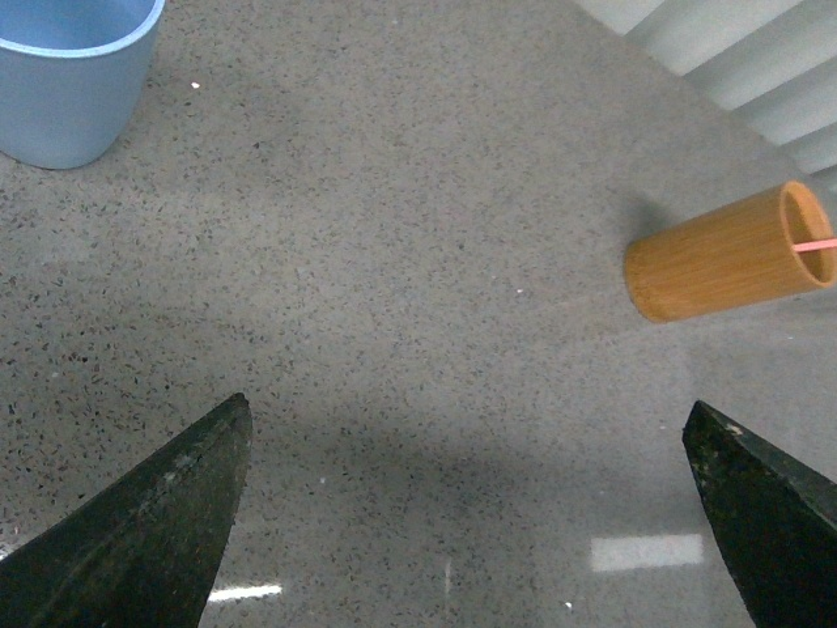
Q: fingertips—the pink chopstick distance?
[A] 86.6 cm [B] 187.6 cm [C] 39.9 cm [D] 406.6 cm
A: C
